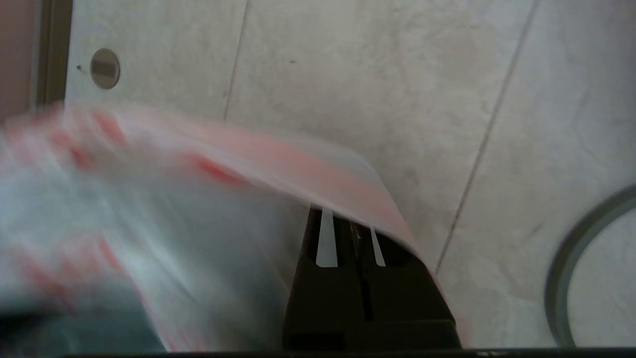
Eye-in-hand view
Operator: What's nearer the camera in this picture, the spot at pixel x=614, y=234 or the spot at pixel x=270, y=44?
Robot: The spot at pixel x=614, y=234.
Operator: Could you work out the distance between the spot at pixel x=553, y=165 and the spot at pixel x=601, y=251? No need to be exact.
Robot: 0.09 m.
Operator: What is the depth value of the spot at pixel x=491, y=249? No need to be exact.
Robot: 0.33 m.
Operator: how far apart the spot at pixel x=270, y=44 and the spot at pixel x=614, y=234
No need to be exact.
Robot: 0.41 m.
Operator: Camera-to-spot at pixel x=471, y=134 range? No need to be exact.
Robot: 0.32 m.
